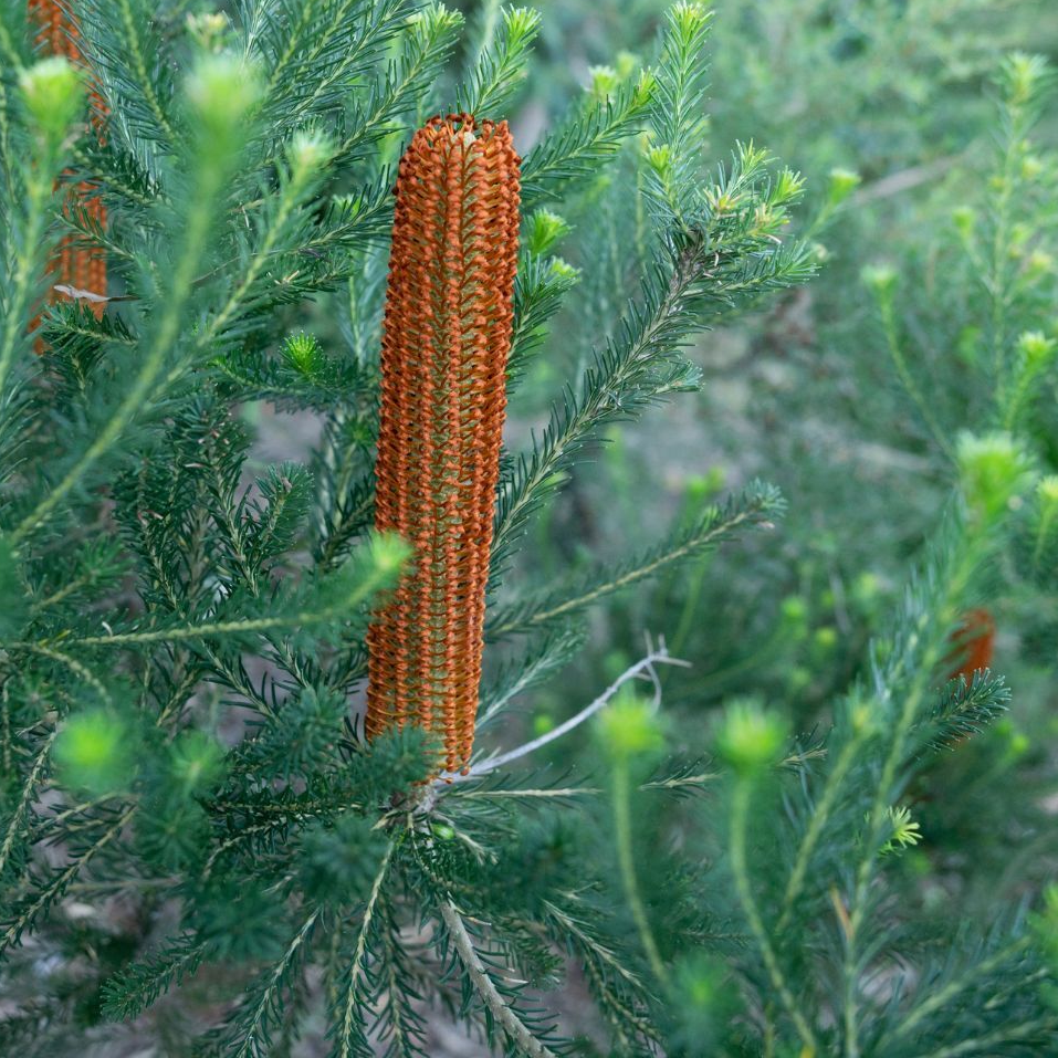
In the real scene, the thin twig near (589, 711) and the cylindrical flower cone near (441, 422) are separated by 4.2 in, point to point.
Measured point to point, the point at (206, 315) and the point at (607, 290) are 8.4 in apart.
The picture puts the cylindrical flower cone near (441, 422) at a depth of 14.2 in.
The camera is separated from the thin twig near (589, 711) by 16.1 in.
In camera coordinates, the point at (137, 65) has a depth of 12.9 in.
